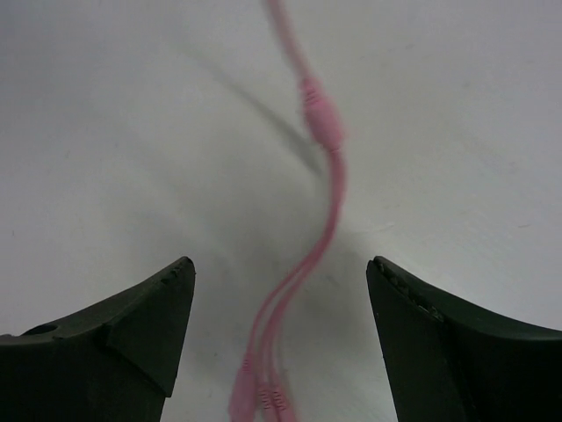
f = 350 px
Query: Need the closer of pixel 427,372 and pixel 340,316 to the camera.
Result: Pixel 427,372
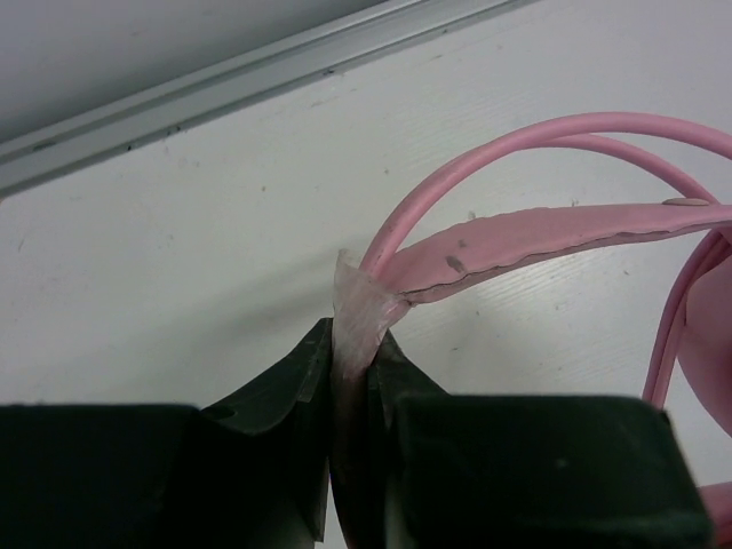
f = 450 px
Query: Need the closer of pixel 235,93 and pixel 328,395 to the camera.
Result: Pixel 328,395
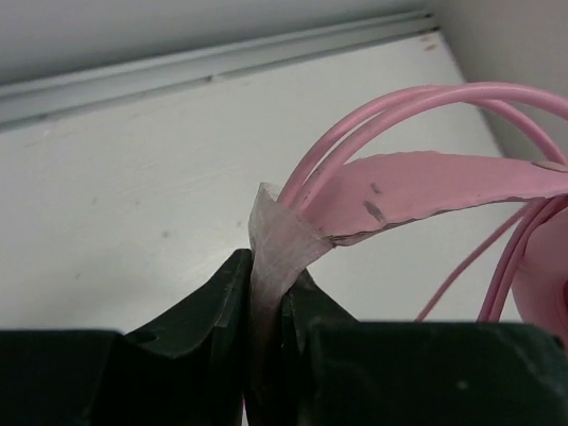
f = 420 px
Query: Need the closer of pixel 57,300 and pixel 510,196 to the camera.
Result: Pixel 510,196
